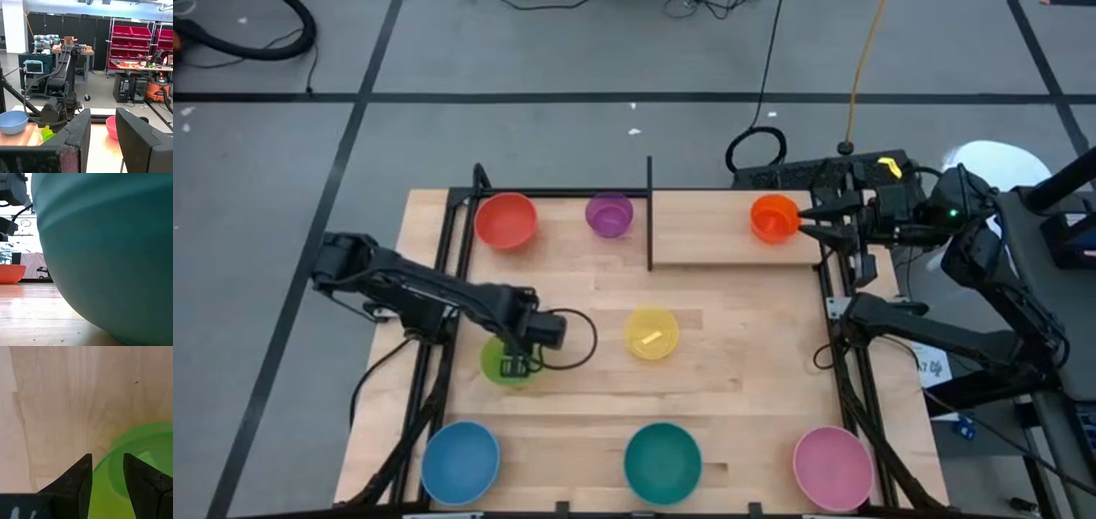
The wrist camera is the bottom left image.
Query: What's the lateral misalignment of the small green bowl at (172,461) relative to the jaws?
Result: The left/right displacement of the small green bowl at (172,461) relative to the tool tip is 57 mm right.
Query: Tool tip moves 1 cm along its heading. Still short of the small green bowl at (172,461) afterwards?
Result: Yes.
